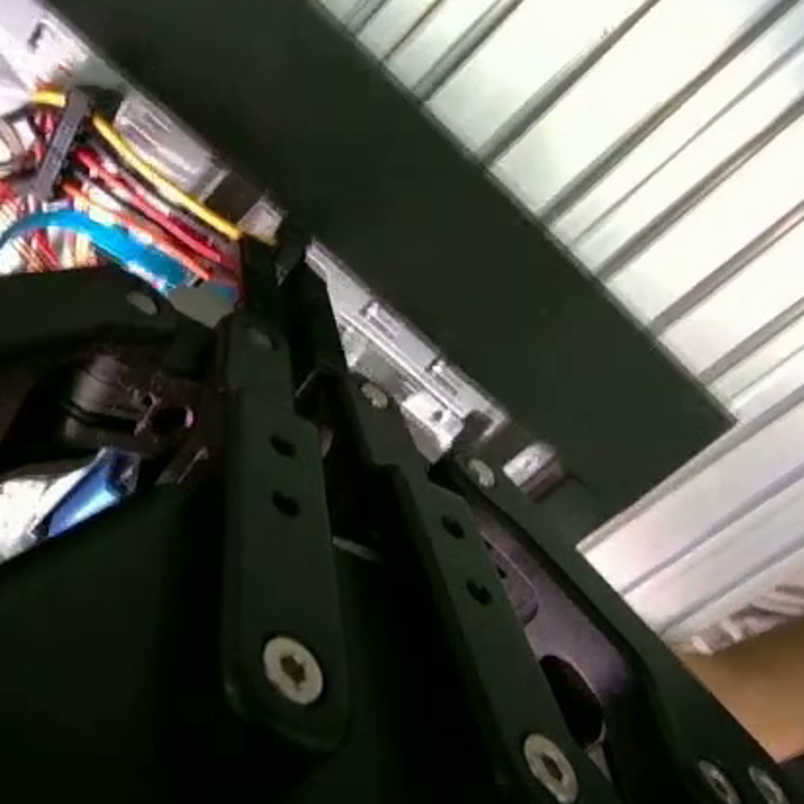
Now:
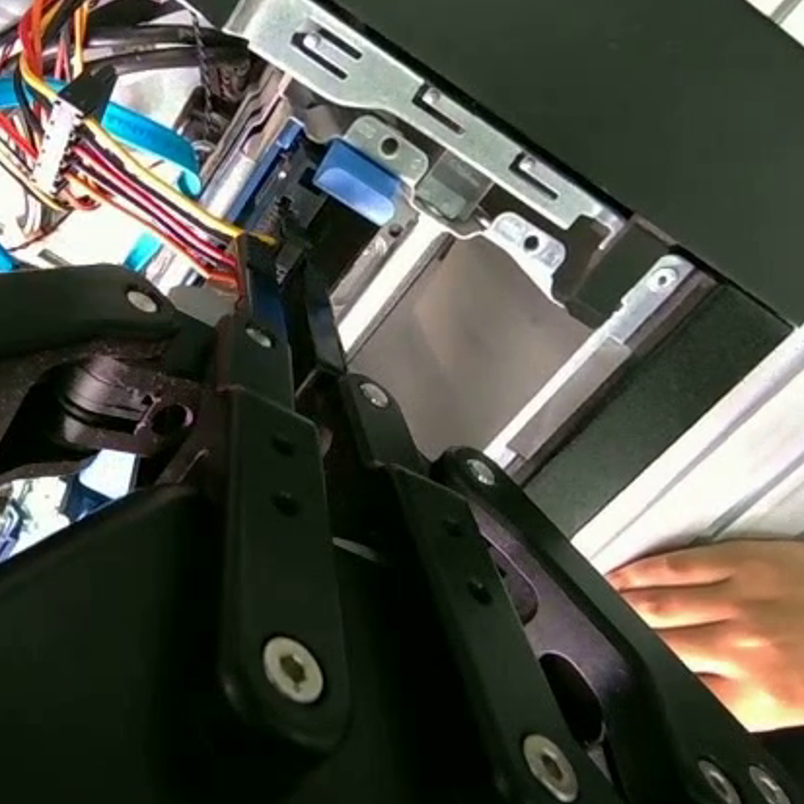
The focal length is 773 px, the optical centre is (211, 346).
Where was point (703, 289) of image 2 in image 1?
[558, 476]
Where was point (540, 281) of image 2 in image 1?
[442, 439]
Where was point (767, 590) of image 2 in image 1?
hidden
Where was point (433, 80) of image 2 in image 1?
[378, 298]
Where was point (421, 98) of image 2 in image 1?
[367, 309]
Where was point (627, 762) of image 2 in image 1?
on the gripper
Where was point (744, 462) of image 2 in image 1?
[612, 565]
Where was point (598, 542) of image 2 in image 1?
hidden
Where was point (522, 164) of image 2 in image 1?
[436, 367]
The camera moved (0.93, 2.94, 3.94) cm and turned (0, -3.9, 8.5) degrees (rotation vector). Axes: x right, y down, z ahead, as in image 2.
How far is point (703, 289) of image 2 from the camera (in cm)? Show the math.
In image 1: (558, 476)
Lens distortion: small
With the camera's turn undone = (558, 476) rotated by (0, 3.9, -8.5) degrees = (639, 422)
Parallax in y = 422 - 289 = 133 px
Pixels from centre = 422 - 346 = 76 px
Depth = (focal length * move down - pixels from centre * move ahead) / parallax = (773 * 2.94 - 76 * 3.94) / 133 = (2272.62 - 299.44) / 133 = 1973.18 / 133 = 14.8 cm
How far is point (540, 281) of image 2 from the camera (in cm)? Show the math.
In image 1: (442, 439)
Lens distortion: small
With the camera's turn undone = (442, 439) rotated by (0, 3.9, -8.5) degrees = (512, 401)
Parallax in y = 401 - 281 = 120 px
Pixels from centre = 401 - 346 = 55 px
Depth = (focal length * move down - pixels from centre * move ahead) / parallax = (773 * 2.94 - 55 * 3.94) / 120 = (2272.62 - 216.7) / 120 = 2055.92 / 120 = 17.1 cm
